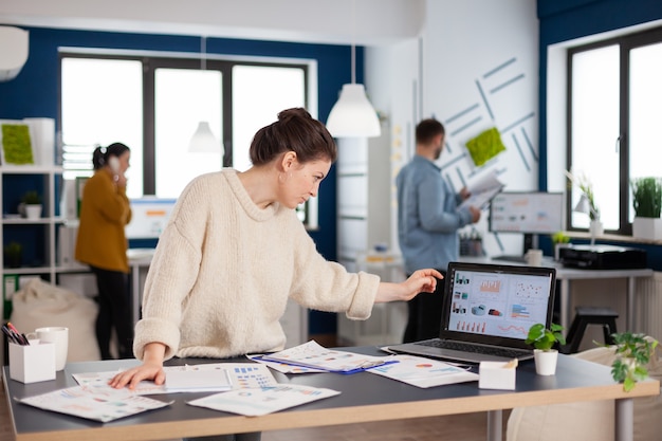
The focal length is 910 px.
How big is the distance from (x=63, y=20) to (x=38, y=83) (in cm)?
119

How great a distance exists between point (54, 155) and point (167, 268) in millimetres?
4840

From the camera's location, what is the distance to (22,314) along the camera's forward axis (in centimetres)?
593

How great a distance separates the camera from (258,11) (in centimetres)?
610

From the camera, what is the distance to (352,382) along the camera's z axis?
2297mm

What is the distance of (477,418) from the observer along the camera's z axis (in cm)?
503

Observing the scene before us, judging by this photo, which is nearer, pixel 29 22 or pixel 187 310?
pixel 187 310

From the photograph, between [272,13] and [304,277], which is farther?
[272,13]

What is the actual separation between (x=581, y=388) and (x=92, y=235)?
4.28 metres

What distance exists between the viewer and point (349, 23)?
629 centimetres

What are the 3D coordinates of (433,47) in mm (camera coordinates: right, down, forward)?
(707, -1202, 6324)

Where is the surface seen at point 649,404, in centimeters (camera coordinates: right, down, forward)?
(120, 69, 344)

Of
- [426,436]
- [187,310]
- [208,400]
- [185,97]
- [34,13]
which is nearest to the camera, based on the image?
[208,400]

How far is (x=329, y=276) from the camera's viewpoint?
2748 millimetres

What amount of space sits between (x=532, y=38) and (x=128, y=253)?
3301 millimetres

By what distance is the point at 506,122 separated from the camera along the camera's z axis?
21.4 feet

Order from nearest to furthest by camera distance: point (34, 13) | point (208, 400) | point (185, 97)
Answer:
point (208, 400), point (34, 13), point (185, 97)

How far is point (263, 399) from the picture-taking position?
81.9 inches

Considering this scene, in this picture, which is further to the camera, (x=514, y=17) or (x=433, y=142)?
(x=514, y=17)

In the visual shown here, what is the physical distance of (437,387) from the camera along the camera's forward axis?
225 cm

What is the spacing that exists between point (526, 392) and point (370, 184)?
5.07 metres

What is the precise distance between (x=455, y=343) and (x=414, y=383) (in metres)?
0.54

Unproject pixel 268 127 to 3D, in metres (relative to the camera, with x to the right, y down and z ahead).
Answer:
(-0.18, -0.26, 2.57)
